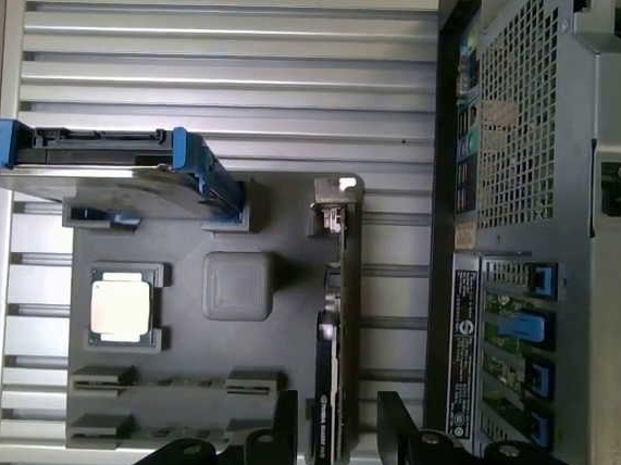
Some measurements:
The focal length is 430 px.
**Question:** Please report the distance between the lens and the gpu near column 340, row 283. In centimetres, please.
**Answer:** 24.3 centimetres.

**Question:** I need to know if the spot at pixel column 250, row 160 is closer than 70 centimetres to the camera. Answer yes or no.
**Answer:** Yes.

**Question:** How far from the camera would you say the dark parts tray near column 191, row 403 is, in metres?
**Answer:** 0.305 metres.

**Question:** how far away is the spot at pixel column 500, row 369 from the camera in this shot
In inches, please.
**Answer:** 11.6 inches.

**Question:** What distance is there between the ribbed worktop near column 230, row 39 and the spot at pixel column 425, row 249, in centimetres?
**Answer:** 22.3 centimetres.

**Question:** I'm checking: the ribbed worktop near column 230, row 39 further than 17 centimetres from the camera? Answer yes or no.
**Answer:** Yes.

